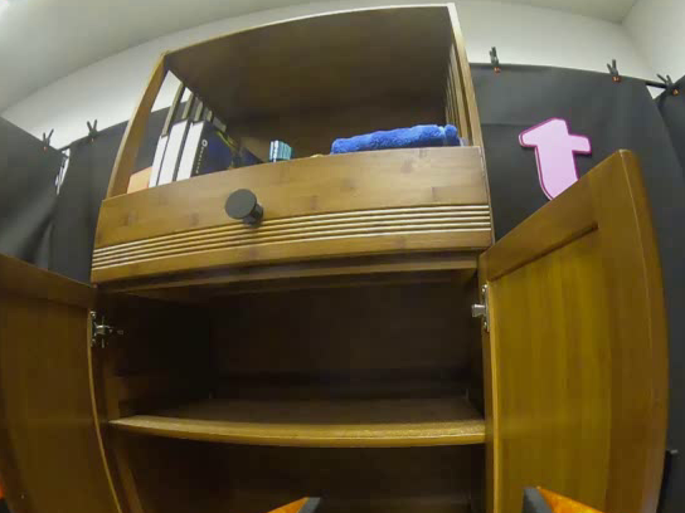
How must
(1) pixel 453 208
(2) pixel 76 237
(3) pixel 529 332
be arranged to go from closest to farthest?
1. (3) pixel 529 332
2. (1) pixel 453 208
3. (2) pixel 76 237

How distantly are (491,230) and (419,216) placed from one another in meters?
0.083

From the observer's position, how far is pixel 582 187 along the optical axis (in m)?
0.200

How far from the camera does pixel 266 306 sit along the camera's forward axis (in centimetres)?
87.1

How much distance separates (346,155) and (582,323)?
0.378m

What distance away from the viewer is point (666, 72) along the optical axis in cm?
93.3

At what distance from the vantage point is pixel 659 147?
861 millimetres

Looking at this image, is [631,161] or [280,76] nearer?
[631,161]

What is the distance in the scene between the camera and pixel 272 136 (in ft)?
3.274

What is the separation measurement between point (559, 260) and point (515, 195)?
28.36 inches

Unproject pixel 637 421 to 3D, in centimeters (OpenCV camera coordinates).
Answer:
(13.3, 8.1, 13.1)

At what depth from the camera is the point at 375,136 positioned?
0.543 meters

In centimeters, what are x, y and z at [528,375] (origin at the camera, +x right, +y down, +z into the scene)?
(15.1, 10.7, 28.9)

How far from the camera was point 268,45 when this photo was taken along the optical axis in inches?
29.53

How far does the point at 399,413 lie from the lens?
21.67 inches

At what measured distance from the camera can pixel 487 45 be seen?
1097mm

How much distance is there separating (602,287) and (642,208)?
0.058 metres

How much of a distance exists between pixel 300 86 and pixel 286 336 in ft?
2.171

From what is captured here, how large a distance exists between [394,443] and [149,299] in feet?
1.638

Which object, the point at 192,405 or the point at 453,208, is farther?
the point at 192,405

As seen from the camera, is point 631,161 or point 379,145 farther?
point 379,145

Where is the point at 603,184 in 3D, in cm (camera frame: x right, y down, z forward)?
(13.2, -5.0, 17.7)

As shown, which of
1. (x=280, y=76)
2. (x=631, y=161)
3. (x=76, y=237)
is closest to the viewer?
(x=631, y=161)
